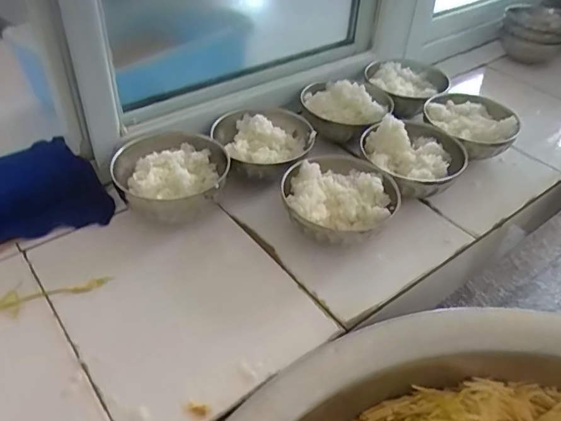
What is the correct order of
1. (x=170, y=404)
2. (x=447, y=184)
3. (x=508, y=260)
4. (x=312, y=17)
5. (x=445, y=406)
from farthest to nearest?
1. (x=508, y=260)
2. (x=312, y=17)
3. (x=447, y=184)
4. (x=445, y=406)
5. (x=170, y=404)

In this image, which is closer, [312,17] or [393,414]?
[393,414]

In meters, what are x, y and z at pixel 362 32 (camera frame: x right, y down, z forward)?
(0.156, -0.337, 0.931)

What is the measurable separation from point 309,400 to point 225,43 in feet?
2.054

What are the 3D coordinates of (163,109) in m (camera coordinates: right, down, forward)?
(-0.178, -0.154, 0.749)

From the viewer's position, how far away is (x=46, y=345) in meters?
0.518

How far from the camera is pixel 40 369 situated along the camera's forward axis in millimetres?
504

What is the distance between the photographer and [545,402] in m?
0.567

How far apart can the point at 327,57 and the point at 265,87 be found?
14.6 centimetres

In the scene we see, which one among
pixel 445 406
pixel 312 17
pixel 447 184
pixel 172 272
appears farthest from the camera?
pixel 312 17

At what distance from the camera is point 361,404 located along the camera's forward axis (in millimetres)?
545

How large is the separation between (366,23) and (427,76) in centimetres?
15.5

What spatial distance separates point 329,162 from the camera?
2.263 feet

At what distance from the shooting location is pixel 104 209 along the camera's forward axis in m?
0.693

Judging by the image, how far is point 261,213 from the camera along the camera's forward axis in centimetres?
74.7

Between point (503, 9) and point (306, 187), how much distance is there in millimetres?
801

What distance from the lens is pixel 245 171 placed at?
690 millimetres

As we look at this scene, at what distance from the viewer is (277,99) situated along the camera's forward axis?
2.743ft

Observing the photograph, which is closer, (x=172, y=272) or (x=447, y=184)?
(x=172, y=272)

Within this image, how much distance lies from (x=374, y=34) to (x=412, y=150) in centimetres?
31.1

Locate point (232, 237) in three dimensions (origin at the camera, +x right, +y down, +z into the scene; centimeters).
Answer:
(-6.3, 3.5, 65.1)

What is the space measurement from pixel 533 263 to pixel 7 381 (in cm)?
188.9

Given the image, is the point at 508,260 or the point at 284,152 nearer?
the point at 284,152
